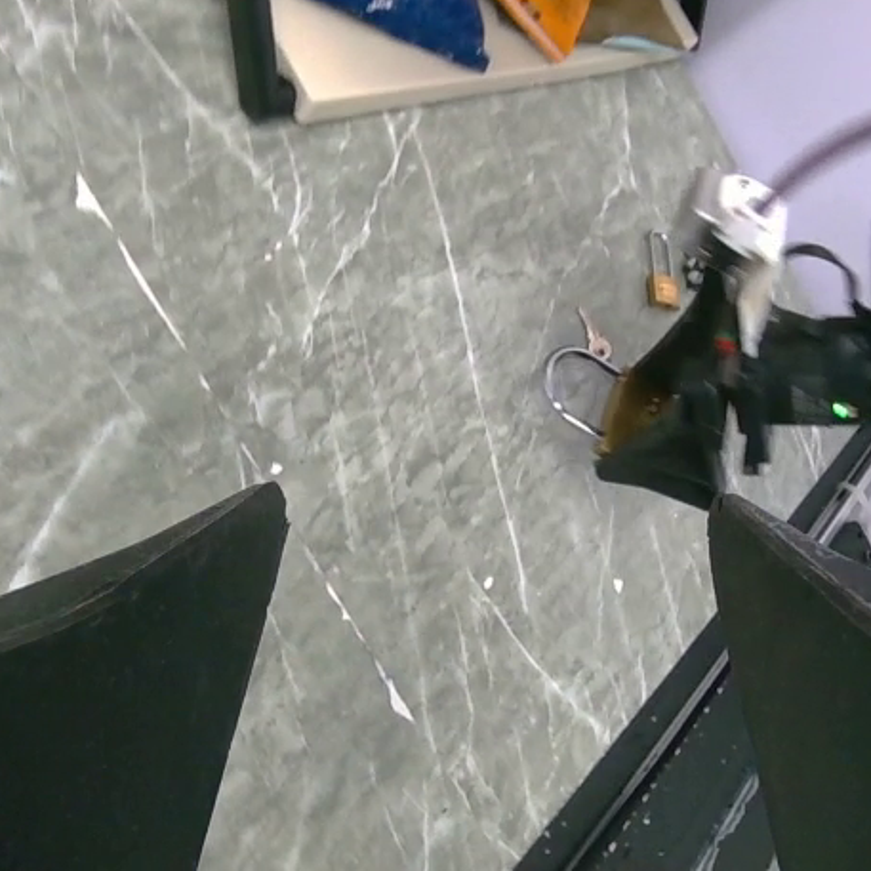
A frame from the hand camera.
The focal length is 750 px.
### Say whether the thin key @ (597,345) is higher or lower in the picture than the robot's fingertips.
higher

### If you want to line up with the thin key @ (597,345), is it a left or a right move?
right

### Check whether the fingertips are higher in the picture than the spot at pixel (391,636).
yes

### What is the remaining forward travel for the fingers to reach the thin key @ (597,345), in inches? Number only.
12.5

